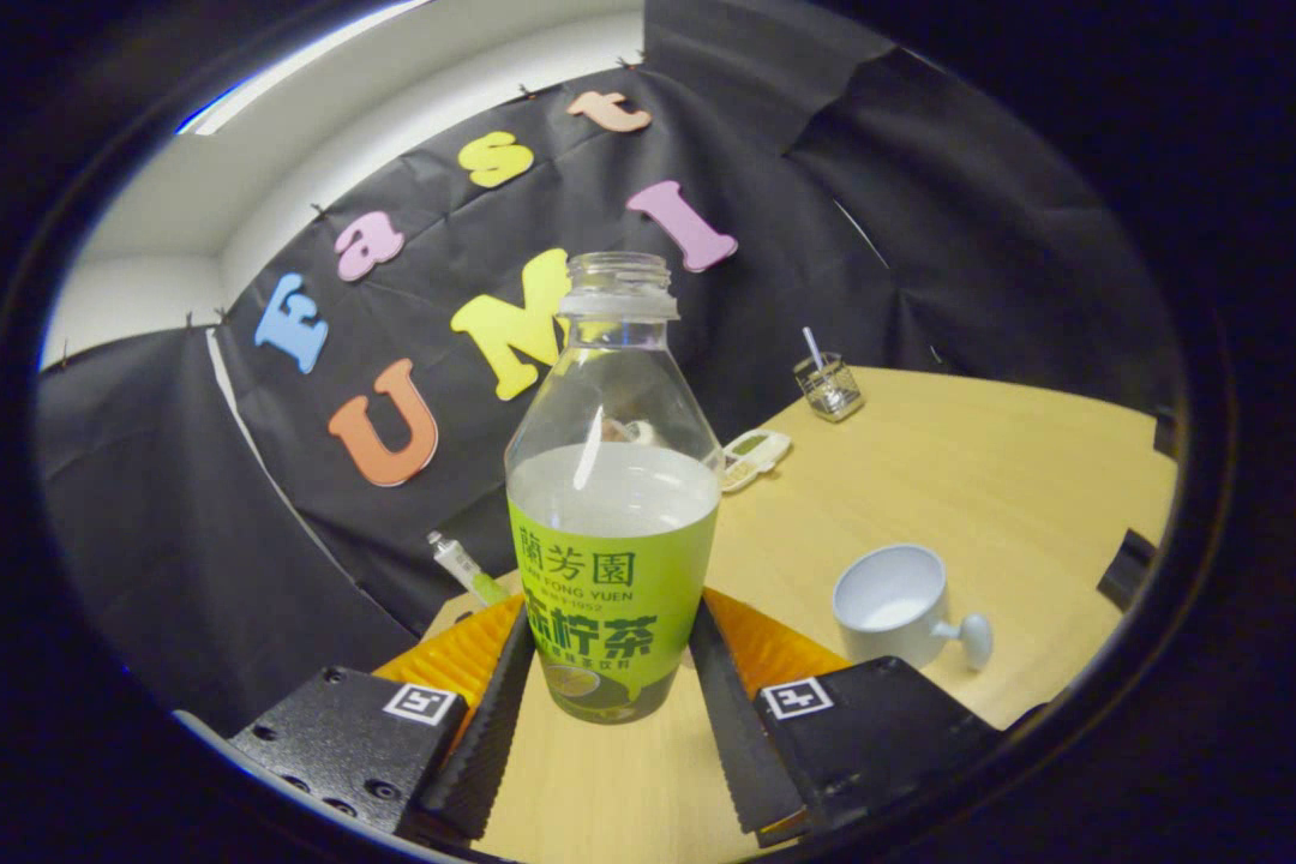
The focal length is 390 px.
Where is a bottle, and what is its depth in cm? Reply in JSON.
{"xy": [616, 460], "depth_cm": 9.3}
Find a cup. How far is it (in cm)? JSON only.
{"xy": [828, 385], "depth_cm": 62.0}
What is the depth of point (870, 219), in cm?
75.5
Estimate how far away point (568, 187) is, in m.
0.807
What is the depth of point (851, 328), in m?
0.864
